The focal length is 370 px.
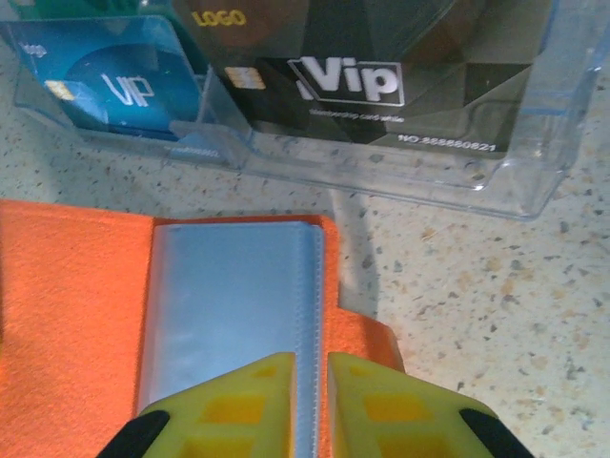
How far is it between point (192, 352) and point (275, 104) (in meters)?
0.089

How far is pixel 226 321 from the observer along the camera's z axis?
0.127m

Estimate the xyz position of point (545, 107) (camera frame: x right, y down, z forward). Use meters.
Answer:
(0.069, -0.036, 0.107)

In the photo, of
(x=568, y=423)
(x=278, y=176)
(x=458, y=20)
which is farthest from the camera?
(x=278, y=176)

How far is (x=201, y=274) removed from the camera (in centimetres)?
13.4

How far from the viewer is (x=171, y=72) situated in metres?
0.116

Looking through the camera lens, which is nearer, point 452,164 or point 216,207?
point 452,164

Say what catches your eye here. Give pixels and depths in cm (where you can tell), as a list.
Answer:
- black card (381,87): 9.6 cm
- blue card (114,91): 13.5 cm
- single clear tray (534,181)
- worktop (497,305): 10.5 cm

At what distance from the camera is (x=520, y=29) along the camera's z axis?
2.75 inches

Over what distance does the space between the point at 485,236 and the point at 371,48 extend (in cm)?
6.2

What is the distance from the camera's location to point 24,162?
19.6 centimetres

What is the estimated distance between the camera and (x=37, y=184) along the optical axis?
189 mm

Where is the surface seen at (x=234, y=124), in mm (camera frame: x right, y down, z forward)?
(-25, -38, 130)

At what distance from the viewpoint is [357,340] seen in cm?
11.5

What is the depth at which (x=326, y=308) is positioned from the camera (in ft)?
0.390

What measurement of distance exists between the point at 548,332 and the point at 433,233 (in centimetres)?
4.0

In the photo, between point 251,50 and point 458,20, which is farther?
point 251,50
